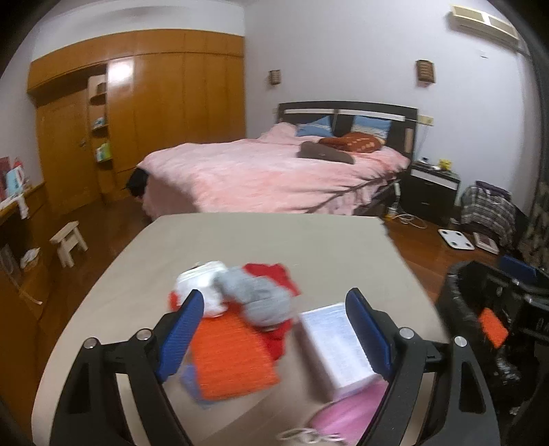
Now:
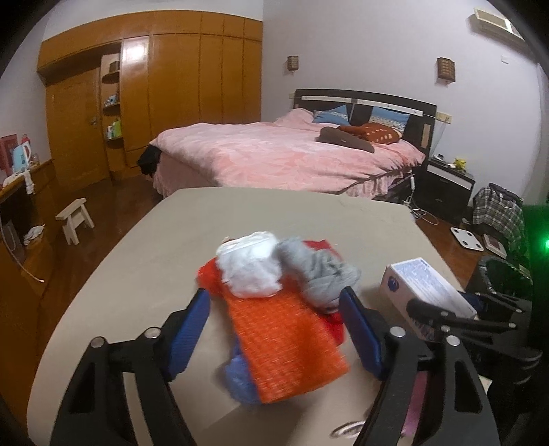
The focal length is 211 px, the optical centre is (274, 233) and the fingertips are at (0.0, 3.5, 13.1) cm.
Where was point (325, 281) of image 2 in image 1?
[256, 305]
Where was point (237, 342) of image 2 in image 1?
[190, 352]
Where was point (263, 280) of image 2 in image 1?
[206, 304]
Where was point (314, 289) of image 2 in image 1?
[248, 311]
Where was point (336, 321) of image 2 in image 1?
[276, 338]
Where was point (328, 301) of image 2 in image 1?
[259, 321]
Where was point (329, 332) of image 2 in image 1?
[266, 347]
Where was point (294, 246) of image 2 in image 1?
[228, 278]
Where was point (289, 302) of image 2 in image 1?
[232, 322]
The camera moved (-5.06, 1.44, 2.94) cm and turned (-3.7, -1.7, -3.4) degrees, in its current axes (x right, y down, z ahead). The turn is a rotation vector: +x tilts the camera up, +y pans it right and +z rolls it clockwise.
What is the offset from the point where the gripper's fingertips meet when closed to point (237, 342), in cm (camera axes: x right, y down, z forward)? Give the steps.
Same point in image 1: (190, 352)
Lens distortion: too large to triangulate
Depth by eye ≈ 13.7 cm
Right of the camera ≈ -2.7 cm
Down from the camera ≈ 7.9 cm
Offset = (right, down, depth) − fingertips = (-2.7, 7.9, 13.7) − (0.0, 3.5, 13.1) = (-2.7, 4.4, 0.6) cm
Between the fingers? no
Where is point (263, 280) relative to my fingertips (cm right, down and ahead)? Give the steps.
Same point in image 1: (206, 304)
Lens distortion: too large to triangulate
Depth by eye ≈ 15.1 cm
Right of the camera = (x − centre x) × depth ÷ focal length = (263 − 274) × 15.1 ÷ 211 = -0.8 cm
Down from the camera = (y − centre y) × depth ÷ focal length = (280 − 233) × 15.1 ÷ 211 = 3.4 cm
Offset = (right, down, depth) − fingertips = (-0.8, 3.4, 15.1) − (0.0, 3.5, 13.1) = (-0.8, -0.1, 2.0) cm
Between the fingers? no
